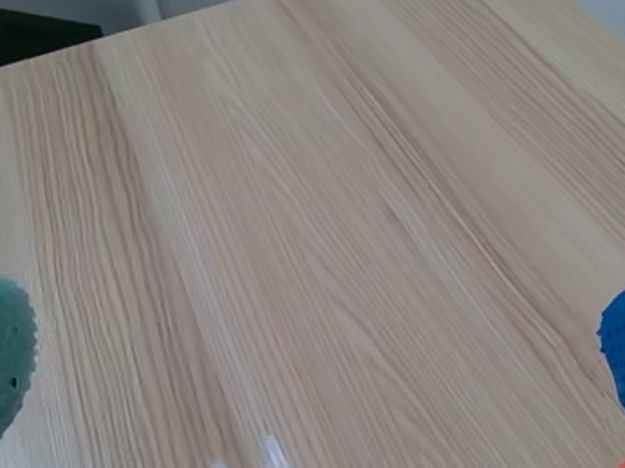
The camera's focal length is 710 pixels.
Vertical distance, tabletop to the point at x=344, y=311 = 0 millimetres.
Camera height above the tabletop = 328 millimetres.
